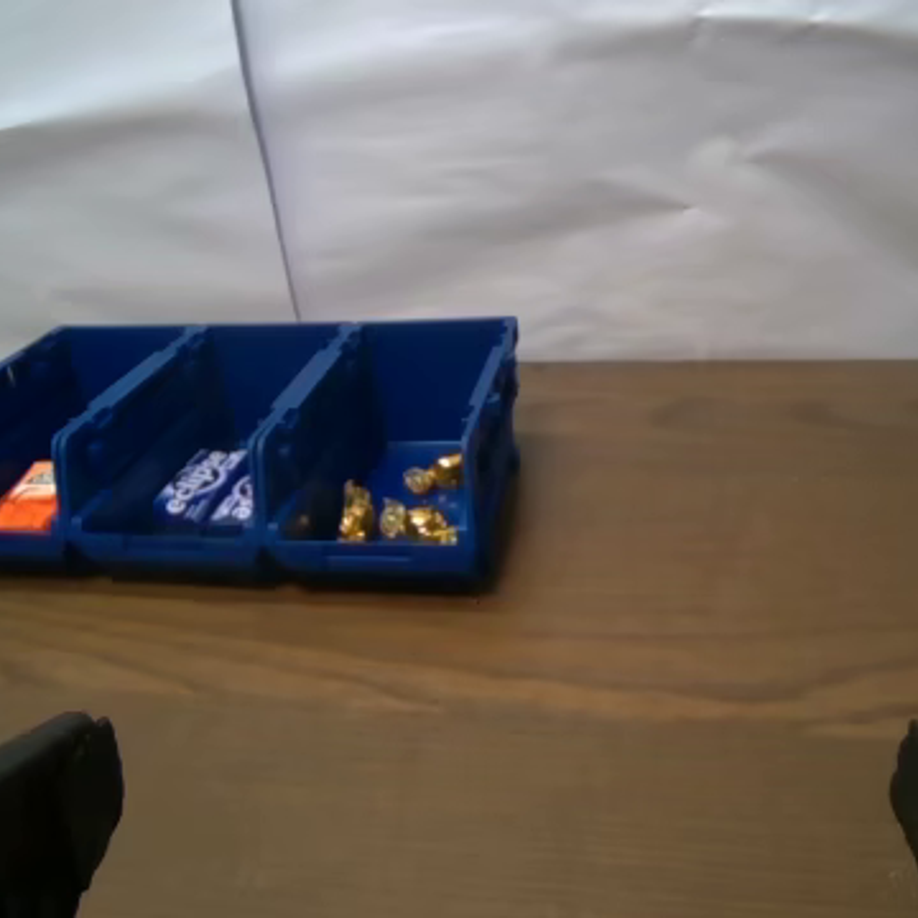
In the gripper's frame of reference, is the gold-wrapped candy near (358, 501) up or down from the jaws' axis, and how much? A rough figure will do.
The gripper's vertical error to the gold-wrapped candy near (358, 501), expressed in its own frame, is 6 in down.
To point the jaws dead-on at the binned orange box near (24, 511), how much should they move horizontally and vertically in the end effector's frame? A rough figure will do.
The alignment correction needed for the binned orange box near (24, 511) in the tool frame is 10 in left and 6 in down.
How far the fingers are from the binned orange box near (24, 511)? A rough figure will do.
The separation between the fingertips and the binned orange box near (24, 511) measures 16 in.
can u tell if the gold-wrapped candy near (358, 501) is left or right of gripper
The gold-wrapped candy near (358, 501) is positioned to the gripper's left.
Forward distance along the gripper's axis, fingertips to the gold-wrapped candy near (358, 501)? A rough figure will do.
Along the gripper's pointing direction, the gold-wrapped candy near (358, 501) lies ahead of the fingertips by 12 in.
